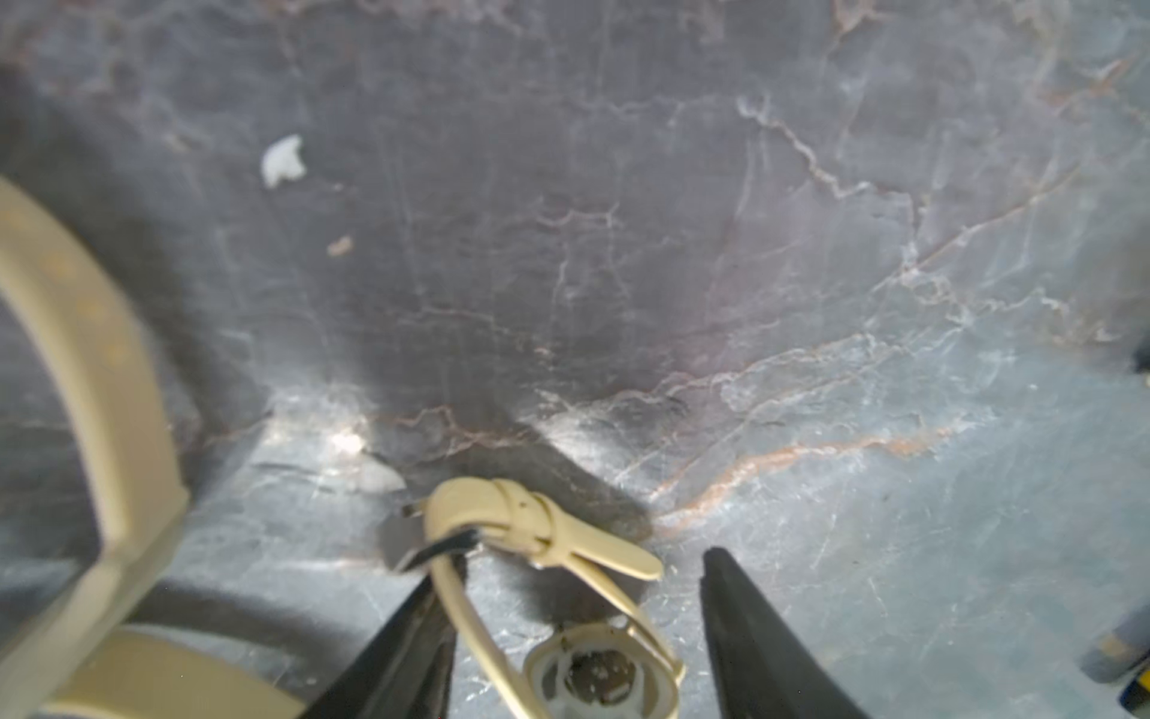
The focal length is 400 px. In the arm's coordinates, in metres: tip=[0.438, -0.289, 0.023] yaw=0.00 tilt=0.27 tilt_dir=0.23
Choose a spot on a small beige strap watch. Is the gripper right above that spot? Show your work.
Small beige strap watch: pixel (517, 510)
Going straight down, the gripper lands at: (580, 575)
Offset right in the picture ~ -0.014 m
Offset up in the picture ~ 0.024 m
Picture right, in the arm's axes = (cos(yaw), sin(yaw)) = (cos(0.00), sin(0.00)) = (1.000, 0.000)
Picture up, in the arm's axes = (-sin(yaw), cos(yaw)) = (0.000, 1.000)
Move = offset right * picture right + offset up * picture up = -0.014 * (1.000, 0.000) + 0.024 * (0.000, 1.000) = (-0.014, 0.024) m
Target = tip + move = (0.438, -0.289) + (-0.014, 0.024) = (0.424, -0.265) m
Distance to move = sqrt((-0.014)**2 + 0.024**2) = 0.028 m
Lined up (within 0.02 m)? 0.028 >= 0.02, so no
